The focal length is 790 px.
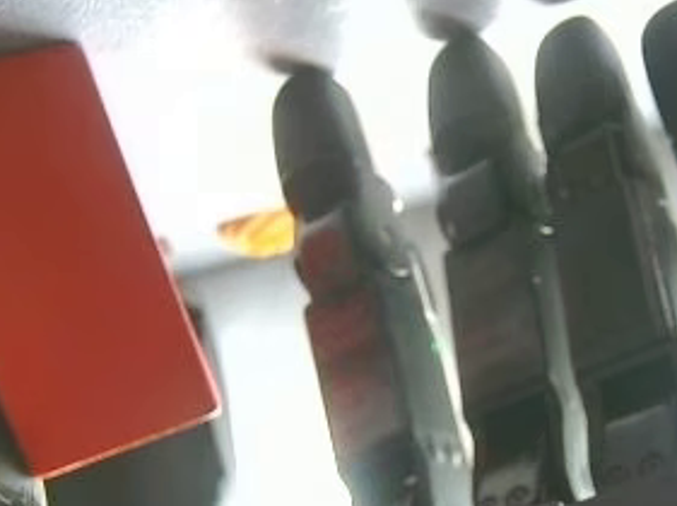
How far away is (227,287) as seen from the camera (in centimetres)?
61.6

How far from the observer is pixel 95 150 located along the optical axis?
0.414 ft

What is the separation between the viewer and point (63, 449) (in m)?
0.12

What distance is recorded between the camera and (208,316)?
624 millimetres

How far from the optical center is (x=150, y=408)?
120mm

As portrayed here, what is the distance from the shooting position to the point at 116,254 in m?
0.12

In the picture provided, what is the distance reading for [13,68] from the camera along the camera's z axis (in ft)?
0.42

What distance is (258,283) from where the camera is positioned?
60.0 cm

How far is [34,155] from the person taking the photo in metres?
0.12
